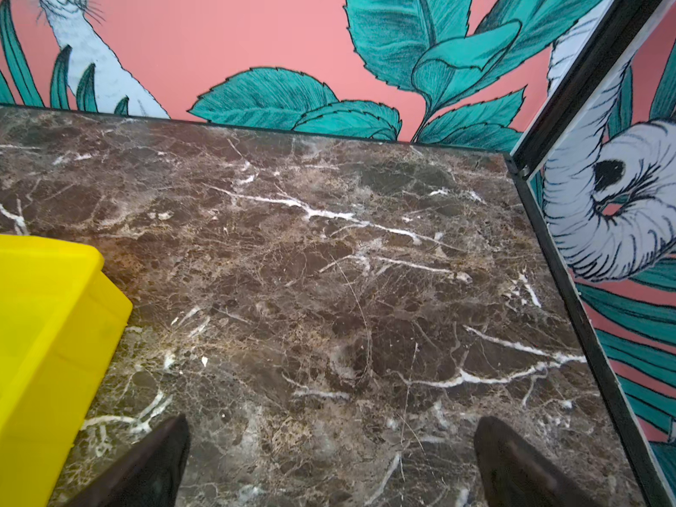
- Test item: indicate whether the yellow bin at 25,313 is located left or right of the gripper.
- Left, I think.
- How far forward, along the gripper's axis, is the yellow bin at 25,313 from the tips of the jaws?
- Roughly 13.6 centimetres ahead of the tips.
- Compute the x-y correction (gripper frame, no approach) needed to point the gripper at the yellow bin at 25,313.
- You'd move 26.0 centimetres to the left and 5.9 centimetres down.
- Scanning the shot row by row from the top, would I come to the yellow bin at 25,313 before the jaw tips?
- Yes.
